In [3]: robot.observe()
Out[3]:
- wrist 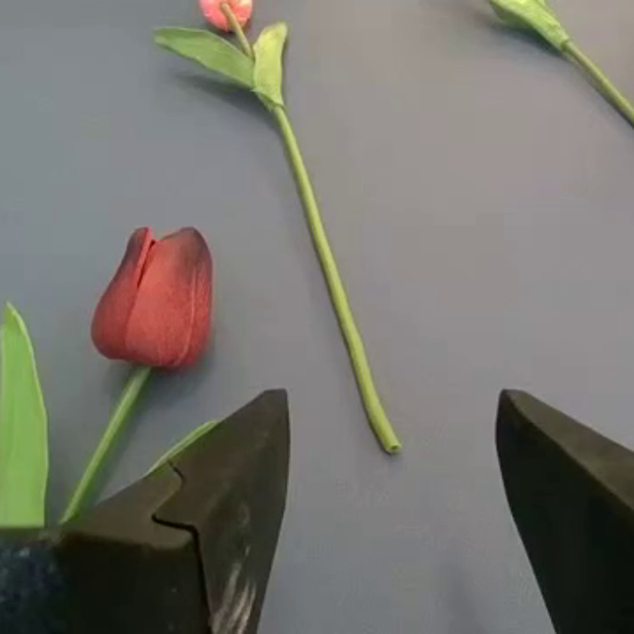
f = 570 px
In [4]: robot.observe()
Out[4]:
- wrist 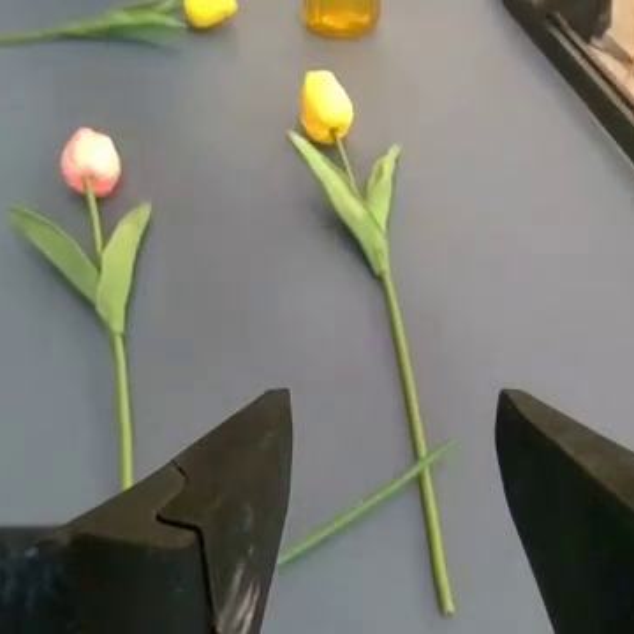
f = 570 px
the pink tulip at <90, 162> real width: 3.6cm.
